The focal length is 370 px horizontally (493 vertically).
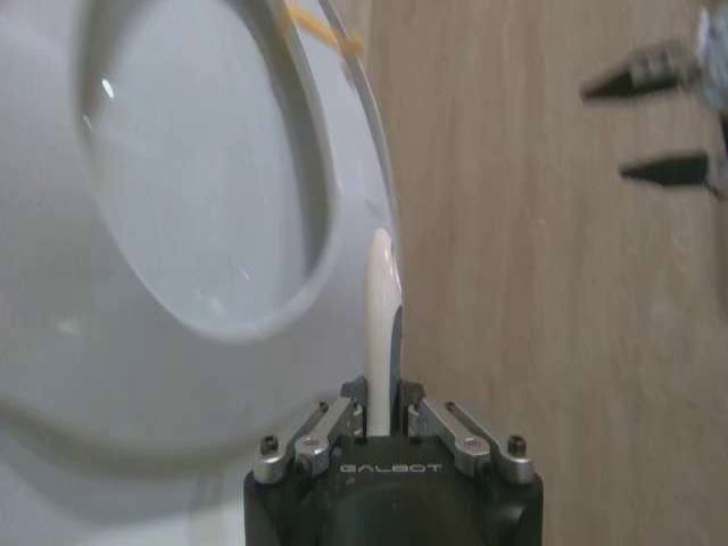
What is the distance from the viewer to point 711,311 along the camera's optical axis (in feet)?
1.484

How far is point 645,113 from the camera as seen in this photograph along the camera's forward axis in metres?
0.531

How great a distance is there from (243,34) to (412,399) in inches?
14.00

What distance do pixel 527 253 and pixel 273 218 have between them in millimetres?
435

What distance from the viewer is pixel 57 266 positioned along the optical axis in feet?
0.614

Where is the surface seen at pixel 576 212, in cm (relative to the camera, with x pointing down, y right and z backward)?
(-7.6, 32.6, -57.3)

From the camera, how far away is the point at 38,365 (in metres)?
0.185

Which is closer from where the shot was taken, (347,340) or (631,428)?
(347,340)

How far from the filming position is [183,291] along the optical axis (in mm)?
311

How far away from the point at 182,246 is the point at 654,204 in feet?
1.939

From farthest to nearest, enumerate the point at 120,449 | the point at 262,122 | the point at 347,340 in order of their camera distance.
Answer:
the point at 262,122 > the point at 347,340 > the point at 120,449

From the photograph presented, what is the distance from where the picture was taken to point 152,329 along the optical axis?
22.0 centimetres

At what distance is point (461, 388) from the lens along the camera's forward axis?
0.660m

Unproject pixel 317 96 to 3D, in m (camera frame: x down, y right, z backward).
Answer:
(-0.140, -0.051, -0.382)

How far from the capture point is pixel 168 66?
33.2cm

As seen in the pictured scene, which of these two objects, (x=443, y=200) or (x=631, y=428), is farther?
(x=443, y=200)

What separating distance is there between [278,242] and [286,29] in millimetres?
174
